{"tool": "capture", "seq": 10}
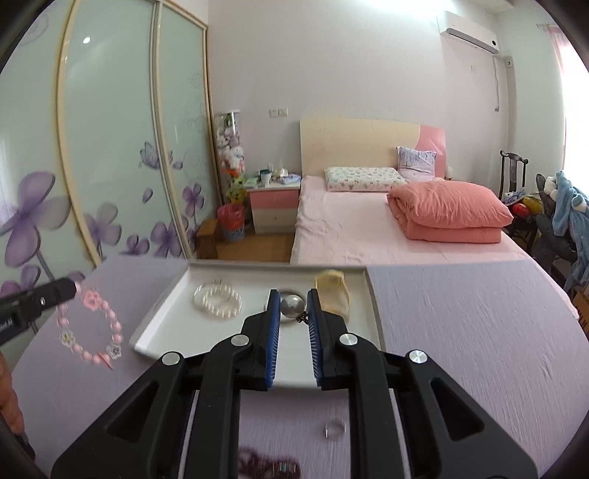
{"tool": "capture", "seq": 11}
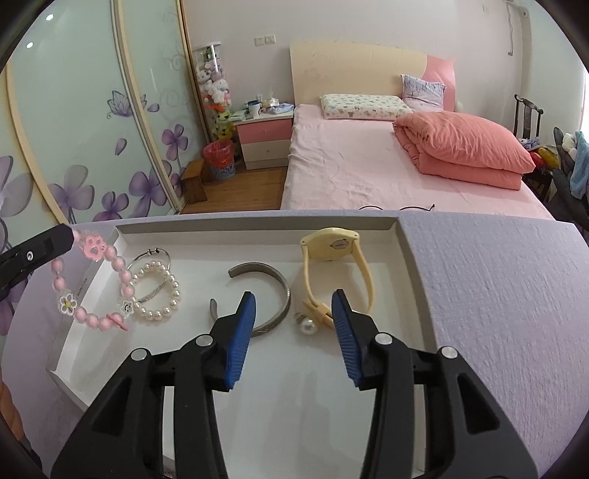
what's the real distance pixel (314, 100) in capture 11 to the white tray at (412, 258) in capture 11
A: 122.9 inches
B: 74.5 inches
B
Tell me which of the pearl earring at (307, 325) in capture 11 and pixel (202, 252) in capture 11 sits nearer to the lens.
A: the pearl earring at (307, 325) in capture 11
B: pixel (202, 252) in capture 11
A
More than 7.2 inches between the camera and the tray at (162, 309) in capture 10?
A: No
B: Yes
B
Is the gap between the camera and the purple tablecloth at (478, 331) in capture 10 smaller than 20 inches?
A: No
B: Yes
B
